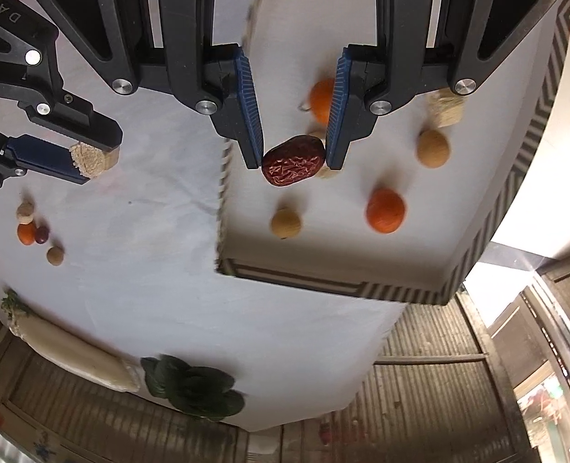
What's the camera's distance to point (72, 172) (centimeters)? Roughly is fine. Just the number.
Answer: 13
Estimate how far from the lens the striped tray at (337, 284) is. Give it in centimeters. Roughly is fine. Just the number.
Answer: 24
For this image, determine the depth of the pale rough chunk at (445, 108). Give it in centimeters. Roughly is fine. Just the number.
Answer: 15
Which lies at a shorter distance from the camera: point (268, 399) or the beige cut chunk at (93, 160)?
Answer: beige cut chunk at (93, 160)
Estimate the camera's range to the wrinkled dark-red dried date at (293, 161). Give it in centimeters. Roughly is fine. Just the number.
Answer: 11
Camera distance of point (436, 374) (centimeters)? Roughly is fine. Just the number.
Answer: 72
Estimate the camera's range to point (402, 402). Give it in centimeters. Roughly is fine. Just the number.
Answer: 63
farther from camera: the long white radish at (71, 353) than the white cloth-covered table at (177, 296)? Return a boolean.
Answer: True
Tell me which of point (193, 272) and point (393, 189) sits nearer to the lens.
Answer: point (393, 189)
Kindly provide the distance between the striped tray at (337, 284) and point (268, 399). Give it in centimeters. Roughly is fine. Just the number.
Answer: 34
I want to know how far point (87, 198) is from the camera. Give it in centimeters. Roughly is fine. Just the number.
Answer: 23
